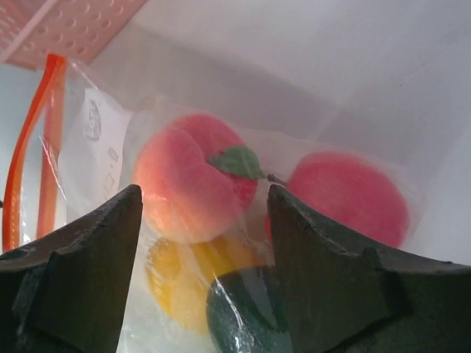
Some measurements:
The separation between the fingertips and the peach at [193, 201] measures 0.020 m.
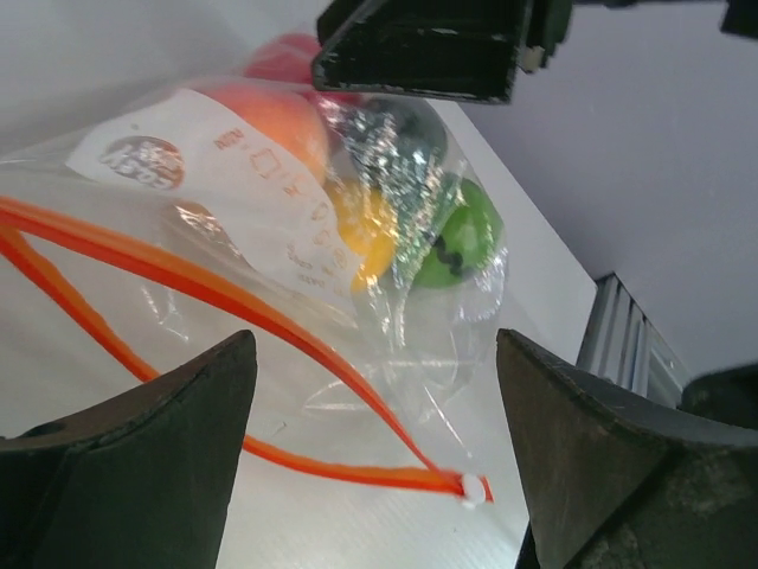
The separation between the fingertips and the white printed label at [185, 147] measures 0.102 m.
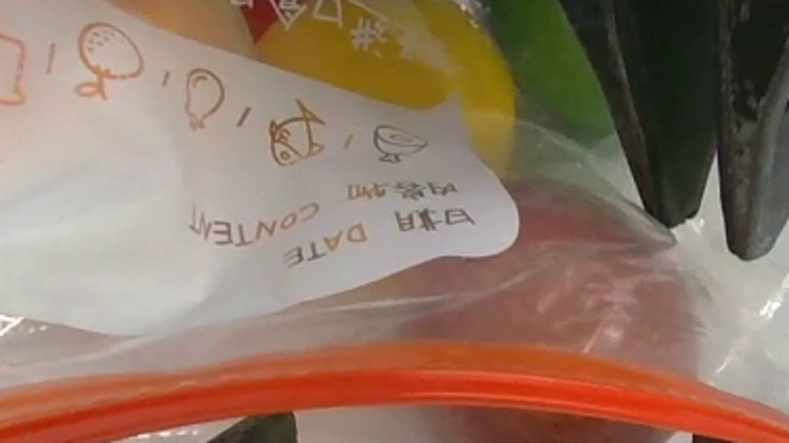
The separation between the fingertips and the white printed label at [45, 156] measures 0.083 m.
